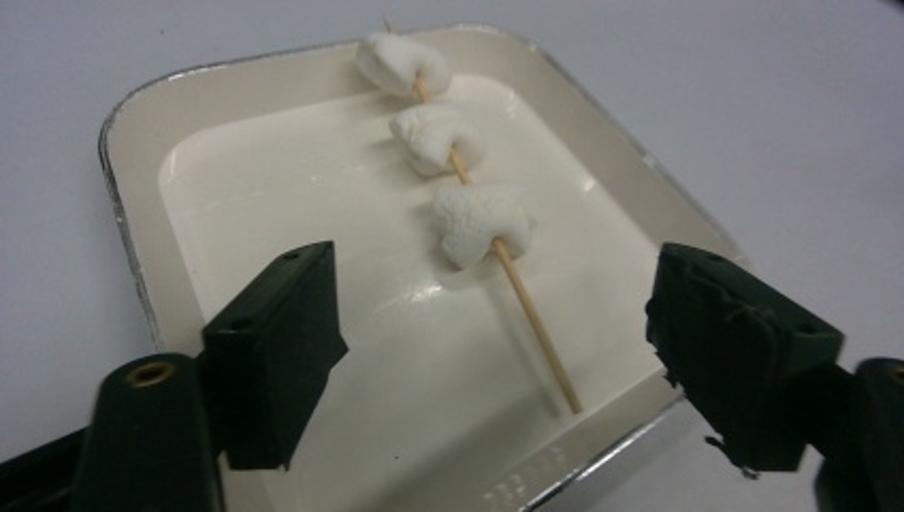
Longest visible extent of the white marshmallow @ [393, 58] in cm? Round it. Answer in JSON.
=> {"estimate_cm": 3}
Grasp planning: width of the white marshmallow @ [393, 58] in cm? Round it. Answer in JSON.
=> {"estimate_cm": 2}
what's the real distance the white marshmallow @ [393, 58] to the thin wooden skewer @ [499, 248]
Answer in cm. Round it. Answer in JSON.
=> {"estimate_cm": 8}
